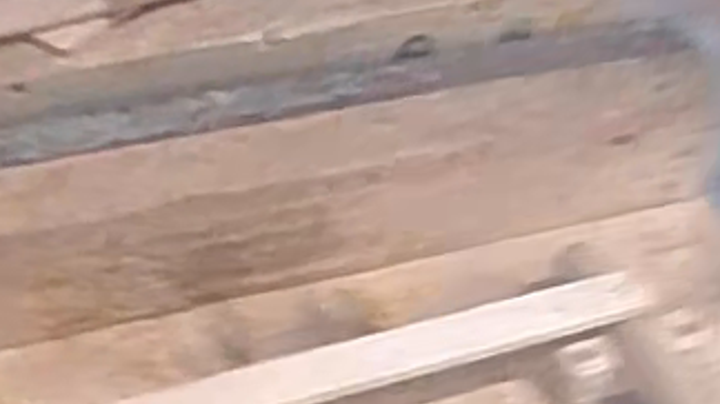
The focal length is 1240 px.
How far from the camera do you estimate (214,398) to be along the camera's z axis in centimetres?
69.3

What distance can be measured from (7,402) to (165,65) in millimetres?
244

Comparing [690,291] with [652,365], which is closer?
[652,365]

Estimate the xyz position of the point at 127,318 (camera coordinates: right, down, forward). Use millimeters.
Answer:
(-150, 76, 802)

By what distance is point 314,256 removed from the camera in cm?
82.4

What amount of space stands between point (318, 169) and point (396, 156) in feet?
0.162

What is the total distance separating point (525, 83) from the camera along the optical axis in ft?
2.765

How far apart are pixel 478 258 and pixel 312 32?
7.72 inches

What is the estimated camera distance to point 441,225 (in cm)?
83.5

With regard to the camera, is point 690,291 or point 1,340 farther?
point 690,291

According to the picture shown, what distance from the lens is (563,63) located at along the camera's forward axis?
0.877 metres

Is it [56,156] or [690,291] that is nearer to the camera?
[56,156]

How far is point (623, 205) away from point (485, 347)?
0.686 ft

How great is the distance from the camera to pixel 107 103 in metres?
0.822

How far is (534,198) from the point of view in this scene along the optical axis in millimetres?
848

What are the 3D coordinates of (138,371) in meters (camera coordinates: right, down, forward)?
(-0.140, 0.108, 0.784)

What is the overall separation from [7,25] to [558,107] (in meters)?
0.370

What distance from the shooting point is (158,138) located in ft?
2.621

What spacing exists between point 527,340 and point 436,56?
23.3 centimetres

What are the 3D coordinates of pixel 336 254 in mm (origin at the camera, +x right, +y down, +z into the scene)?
(-16, 35, 826)

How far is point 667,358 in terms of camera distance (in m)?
0.773
